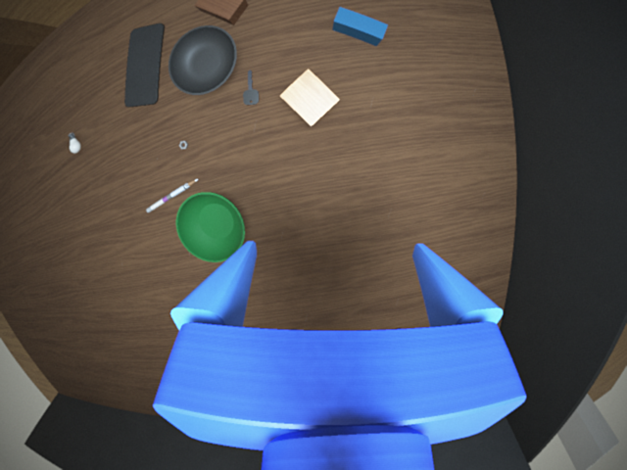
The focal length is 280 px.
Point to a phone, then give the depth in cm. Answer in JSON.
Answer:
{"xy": [144, 66], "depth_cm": 35.2}

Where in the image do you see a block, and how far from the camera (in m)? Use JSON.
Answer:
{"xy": [310, 97], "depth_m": 0.349}

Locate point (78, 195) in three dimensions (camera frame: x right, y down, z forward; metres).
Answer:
(-0.497, -0.084, 0.444)

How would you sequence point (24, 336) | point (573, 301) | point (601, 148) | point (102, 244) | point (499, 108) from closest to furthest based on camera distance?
point (601, 148) < point (573, 301) < point (499, 108) < point (102, 244) < point (24, 336)

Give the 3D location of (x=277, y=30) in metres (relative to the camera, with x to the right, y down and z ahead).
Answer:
(-0.054, -0.311, 0.347)

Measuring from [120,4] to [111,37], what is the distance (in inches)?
2.76

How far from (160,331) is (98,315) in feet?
0.67

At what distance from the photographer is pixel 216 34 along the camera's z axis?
334 mm

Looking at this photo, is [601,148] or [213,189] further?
[213,189]

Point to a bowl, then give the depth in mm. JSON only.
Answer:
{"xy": [210, 226], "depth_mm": 465}

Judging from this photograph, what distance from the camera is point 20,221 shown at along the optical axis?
0.47m

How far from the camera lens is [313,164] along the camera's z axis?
42.8 cm

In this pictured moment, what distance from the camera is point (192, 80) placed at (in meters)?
0.37

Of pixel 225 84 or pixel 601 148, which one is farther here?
pixel 225 84

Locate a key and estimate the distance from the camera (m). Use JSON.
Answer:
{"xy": [250, 92], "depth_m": 0.382}

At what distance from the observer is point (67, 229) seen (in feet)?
1.56

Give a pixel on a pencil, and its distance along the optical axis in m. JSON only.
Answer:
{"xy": [170, 196], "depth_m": 0.440}

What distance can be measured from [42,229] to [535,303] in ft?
3.72

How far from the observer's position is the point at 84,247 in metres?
0.49

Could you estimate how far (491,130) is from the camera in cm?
39.5

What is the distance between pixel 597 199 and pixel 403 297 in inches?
15.34

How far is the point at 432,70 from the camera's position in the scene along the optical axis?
0.36 meters
